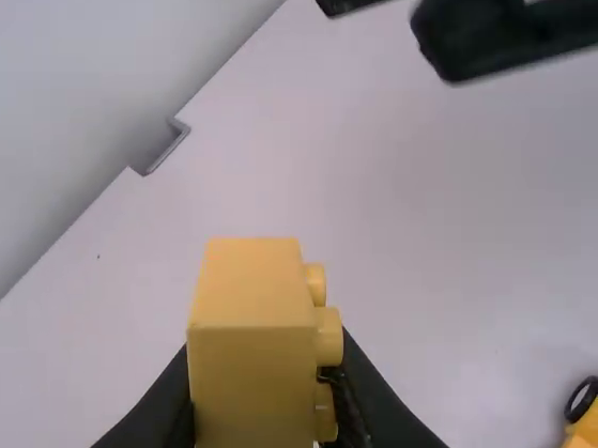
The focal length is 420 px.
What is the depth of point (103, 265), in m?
0.36
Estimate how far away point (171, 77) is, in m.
0.42
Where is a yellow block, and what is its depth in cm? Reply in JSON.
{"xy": [259, 336], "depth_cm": 5.6}
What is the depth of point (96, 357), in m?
0.32
